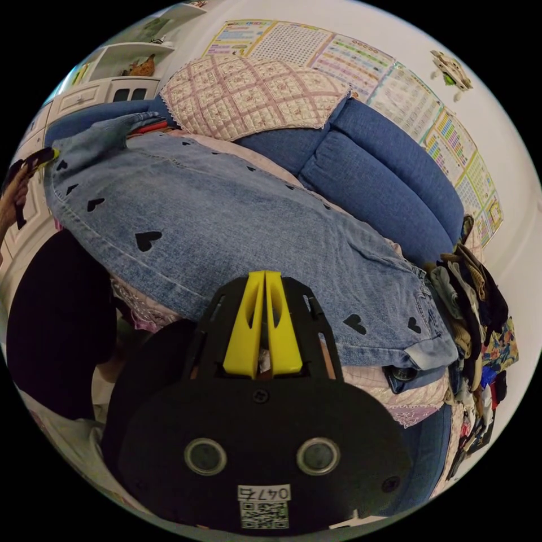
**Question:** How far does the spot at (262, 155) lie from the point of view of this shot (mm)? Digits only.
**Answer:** 1103

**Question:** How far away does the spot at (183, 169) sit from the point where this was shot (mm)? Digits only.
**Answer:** 606

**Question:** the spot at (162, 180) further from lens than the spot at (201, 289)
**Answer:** Yes.

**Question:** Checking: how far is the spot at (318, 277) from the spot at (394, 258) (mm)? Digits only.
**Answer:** 555

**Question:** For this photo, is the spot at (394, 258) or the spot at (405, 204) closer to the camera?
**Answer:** spot at (394, 258)

